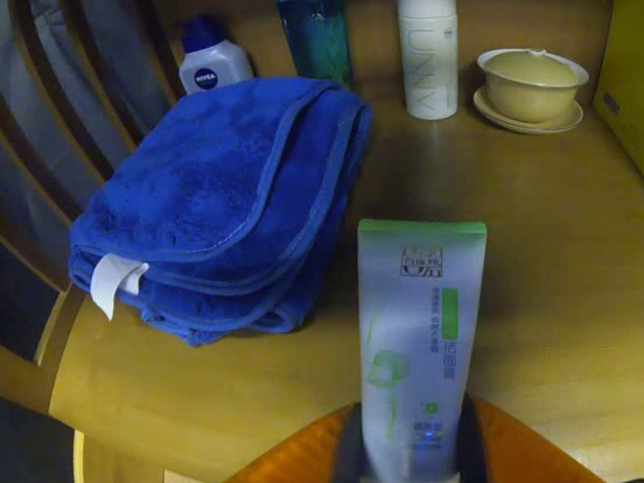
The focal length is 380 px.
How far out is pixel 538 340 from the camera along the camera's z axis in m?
0.185

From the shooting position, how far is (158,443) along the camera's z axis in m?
0.203

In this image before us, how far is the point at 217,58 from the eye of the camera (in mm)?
319

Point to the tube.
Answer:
[419,336]

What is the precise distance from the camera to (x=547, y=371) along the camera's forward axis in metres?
0.171

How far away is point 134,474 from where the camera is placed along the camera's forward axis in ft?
0.619

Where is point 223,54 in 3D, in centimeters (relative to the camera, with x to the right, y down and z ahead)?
(-10.6, -20.4, 31.9)

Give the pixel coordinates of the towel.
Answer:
(219, 202)

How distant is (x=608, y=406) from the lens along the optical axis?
0.144 m

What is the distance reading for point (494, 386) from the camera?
0.174m

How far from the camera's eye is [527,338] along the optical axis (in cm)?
18.7
